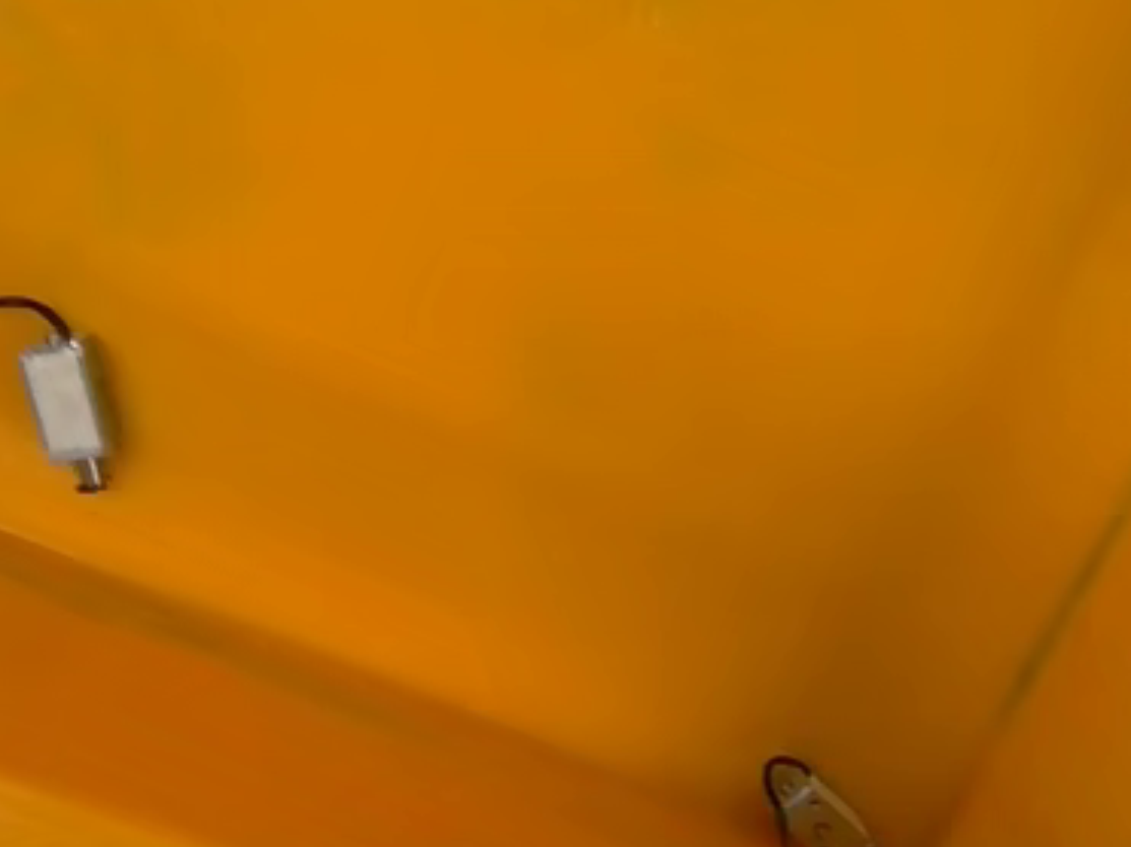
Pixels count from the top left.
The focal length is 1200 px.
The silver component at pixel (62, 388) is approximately 1.2 cm in width.
